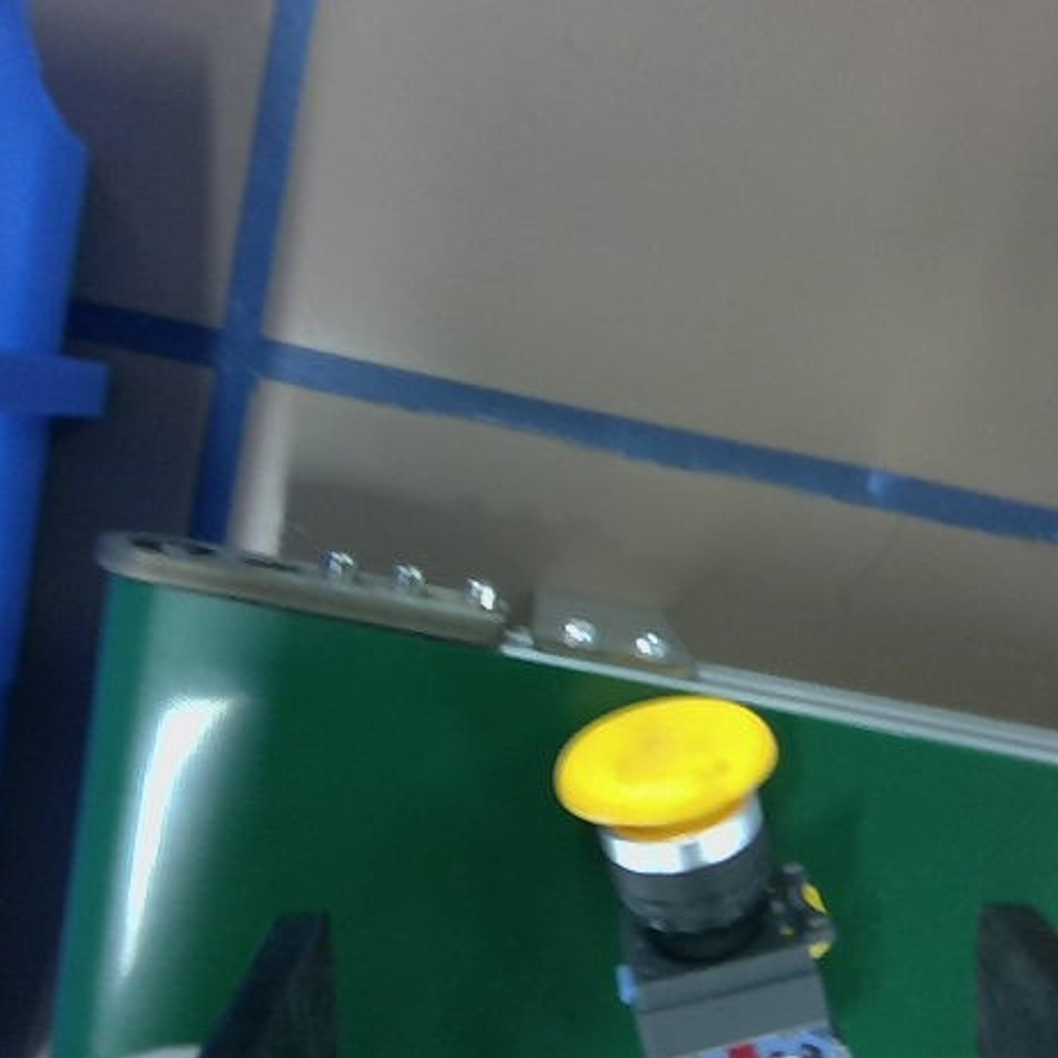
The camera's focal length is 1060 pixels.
**Question:** Let me know the length of the yellow button @ x=665, y=766. Round it.
**Answer:** 4 cm

**Question:** Quick one: depth of the yellow button @ x=665, y=766? Round it.
**Answer:** 20 cm

